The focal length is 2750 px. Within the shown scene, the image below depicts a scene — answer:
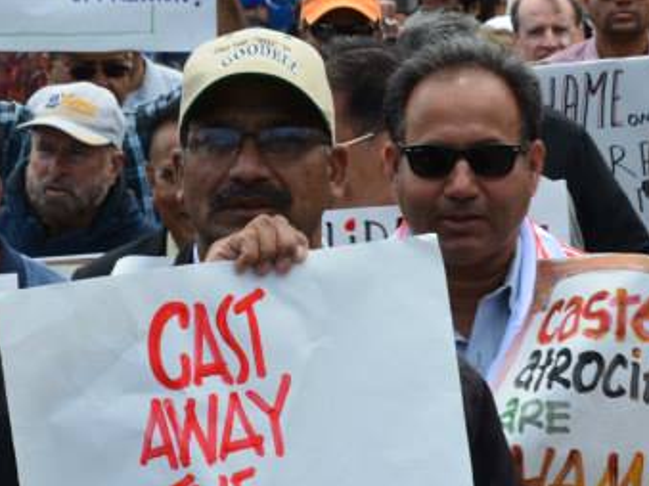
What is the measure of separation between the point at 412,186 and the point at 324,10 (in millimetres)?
4375

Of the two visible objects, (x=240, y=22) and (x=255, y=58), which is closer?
(x=255, y=58)

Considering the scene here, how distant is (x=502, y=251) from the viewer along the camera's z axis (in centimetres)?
434

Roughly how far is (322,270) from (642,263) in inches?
36.8

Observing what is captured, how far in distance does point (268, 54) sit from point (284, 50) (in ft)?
0.10

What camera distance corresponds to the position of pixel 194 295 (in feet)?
11.7

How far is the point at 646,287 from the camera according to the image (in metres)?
4.35

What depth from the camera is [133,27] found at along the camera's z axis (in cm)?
838

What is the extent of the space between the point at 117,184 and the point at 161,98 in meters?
0.22

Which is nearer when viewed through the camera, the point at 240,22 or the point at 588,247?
the point at 588,247

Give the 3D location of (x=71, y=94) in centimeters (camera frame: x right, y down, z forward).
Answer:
(-57, -34, 622)

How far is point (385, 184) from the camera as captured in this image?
6274mm

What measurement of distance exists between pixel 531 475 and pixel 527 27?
4717 mm

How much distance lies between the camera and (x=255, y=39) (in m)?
3.89

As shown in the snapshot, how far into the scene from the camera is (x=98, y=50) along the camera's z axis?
8.35 m

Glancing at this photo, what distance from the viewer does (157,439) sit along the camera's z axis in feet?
11.7

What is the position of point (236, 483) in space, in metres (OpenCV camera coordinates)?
(-0.11, 0.31, 3.55)

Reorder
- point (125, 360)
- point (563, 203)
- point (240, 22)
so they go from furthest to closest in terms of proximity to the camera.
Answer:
point (240, 22)
point (563, 203)
point (125, 360)

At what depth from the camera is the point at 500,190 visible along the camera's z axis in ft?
14.1

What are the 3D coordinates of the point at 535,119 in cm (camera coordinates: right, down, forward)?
(34, -20, 439)

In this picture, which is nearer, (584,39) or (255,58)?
(255,58)

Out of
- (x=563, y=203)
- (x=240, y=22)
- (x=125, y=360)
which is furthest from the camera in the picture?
(x=240, y=22)

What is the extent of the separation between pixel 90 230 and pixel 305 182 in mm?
2454
